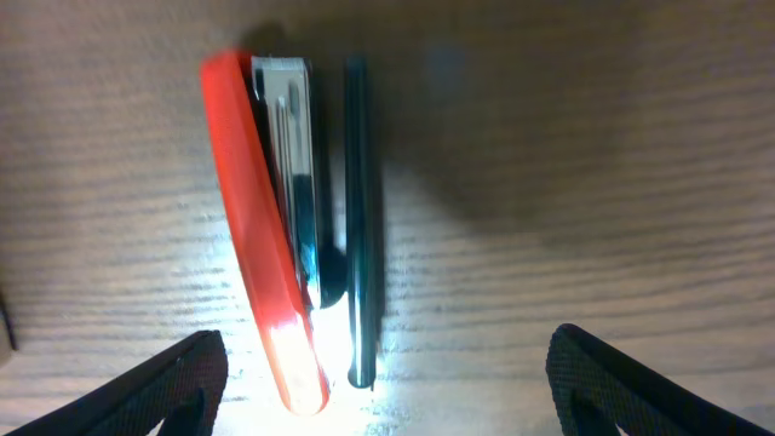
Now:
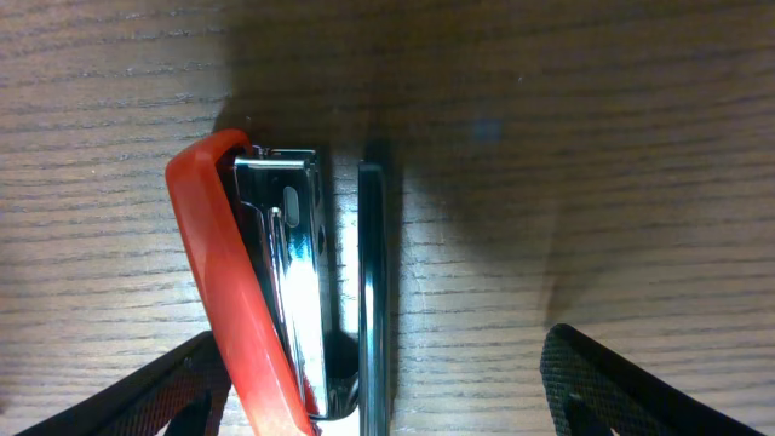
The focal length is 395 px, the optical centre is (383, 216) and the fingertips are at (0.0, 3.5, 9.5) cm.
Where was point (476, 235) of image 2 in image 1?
[445, 148]
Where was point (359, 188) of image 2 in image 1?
[344, 81]
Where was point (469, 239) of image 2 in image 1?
[439, 151]
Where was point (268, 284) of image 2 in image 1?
[274, 166]
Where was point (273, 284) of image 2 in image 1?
[277, 166]
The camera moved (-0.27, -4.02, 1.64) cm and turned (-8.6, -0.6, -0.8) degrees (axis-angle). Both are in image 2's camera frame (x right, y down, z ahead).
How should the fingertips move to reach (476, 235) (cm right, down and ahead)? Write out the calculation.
Match in image 1: (445, 148)
Lens distortion: small
Without the rotation = (445, 148) rotated by (8.6, 0.6, 0.8) degrees = (453, 86)
Disparity in y = 86 - 235 = -149 px
Pixels from centre = 86 - 216 = -130 px
Depth = (focal length * move down - pixels from centre * move ahead) / disparity = (395 * (-4.02) - (-130) * 1.64) / (-149) = (-1587.9 - (-213.2)) / (-149) = -1374.7 / (-149) = 9.2 cm
Right of the camera = (x - centre x) * depth / focal length = (476 - 383) * 9.2 / 395 = 2.2 cm
Down from the camera = (y - centre y) * depth / focal length = (235 - 216) * 9.2 / 395 = 0.4 cm
Offset = (right, down, depth) - fingertips = (2.2, 0.4, 9.2) - (0.0, 3.5, 9.5) = (2.2, -3.1, -0.3) cm
Would closing now pinch that exact spot? no
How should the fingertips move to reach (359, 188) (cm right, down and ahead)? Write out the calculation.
Match in image 1: (344, 81)
Lens distortion: small
Without the rotation = (344, 81) rotated by (8.6, 0.6, 0.8) degrees = (348, 10)
Disparity in y = 10 - 188 = -178 px
Pixels from centre = 10 - 216 = -206 px
Depth = (focal length * move down - pixels from centre * move ahead) / disparity = (395 * (-4.02) - (-206) * 1.64) / (-178) = (-1587.9 - (-337.84)) / (-178) = -1250.06 / (-178) = 7.0 cm
Right of the camera = (x - centre x) * depth / focal length = (359 - 383) * 7.0 / 395 = -0.4 cm
Down from the camera = (y - centre y) * depth / focal length = (188 - 216) * 7.0 / 395 = -0.5 cm
Offset = (right, down, depth) - fingertips = (-0.4, -0.5, 7.0) - (0.0, 3.5, 9.5) = (-0.4, -4.0, -2.5) cm
Would closing now pinch that exact spot? no
